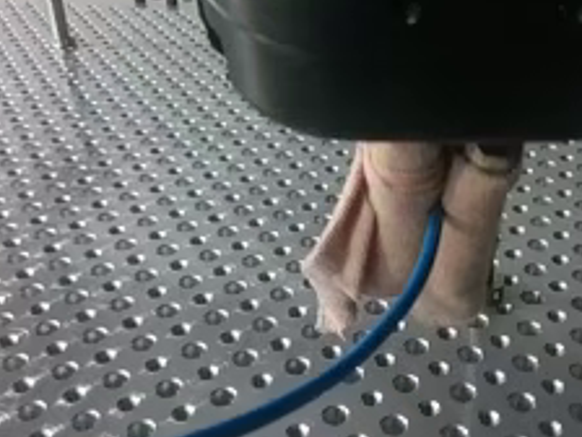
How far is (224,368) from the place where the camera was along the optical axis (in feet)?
0.950

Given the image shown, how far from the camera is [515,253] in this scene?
34.6 cm

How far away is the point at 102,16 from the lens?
67.3 centimetres

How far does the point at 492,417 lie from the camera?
0.850ft

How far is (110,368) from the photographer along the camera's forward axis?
11.60 inches

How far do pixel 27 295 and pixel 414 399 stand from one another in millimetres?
171

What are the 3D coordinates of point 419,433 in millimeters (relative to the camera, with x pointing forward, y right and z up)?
(254, 42, -70)

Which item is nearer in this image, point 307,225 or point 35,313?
point 35,313

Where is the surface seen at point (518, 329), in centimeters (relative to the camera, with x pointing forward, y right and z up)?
(30.0, 8.8, -4.3)

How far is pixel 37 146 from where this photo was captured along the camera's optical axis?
1.511ft

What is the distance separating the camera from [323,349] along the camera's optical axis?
0.293m

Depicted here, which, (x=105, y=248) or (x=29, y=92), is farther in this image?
(x=29, y=92)

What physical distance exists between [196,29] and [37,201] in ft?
0.899

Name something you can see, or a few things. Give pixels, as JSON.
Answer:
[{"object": "blue cable", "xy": [250, 417]}]

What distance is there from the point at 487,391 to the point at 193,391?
102 mm

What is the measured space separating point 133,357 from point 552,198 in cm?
21.3

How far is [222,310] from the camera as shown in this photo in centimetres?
31.9

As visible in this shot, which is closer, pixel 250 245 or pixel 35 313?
pixel 35 313
